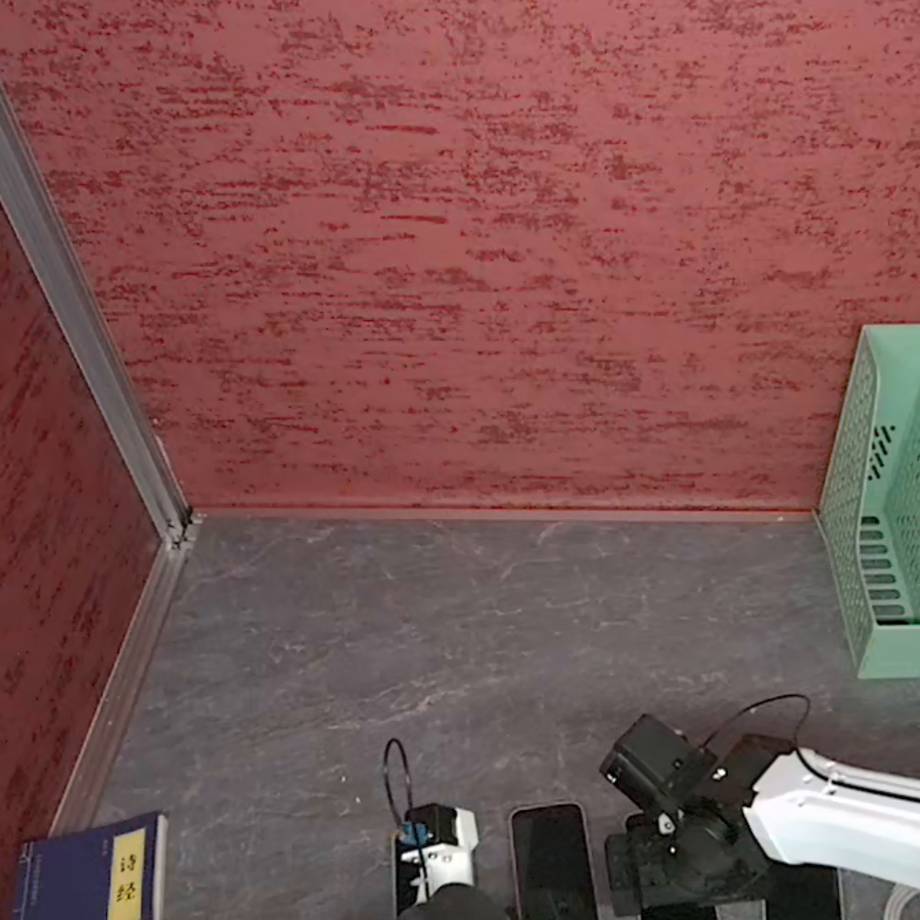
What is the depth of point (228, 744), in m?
1.026
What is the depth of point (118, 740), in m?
1.042
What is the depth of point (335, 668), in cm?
109.4
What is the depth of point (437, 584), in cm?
118.0
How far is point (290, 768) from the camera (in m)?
1.006
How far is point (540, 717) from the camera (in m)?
1.055
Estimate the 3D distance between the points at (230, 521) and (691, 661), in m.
0.606
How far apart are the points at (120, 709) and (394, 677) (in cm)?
30.9
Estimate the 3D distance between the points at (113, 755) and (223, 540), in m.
0.297
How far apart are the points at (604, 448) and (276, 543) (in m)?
0.414
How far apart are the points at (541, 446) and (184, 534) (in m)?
0.464
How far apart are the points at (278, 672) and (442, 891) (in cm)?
55.1
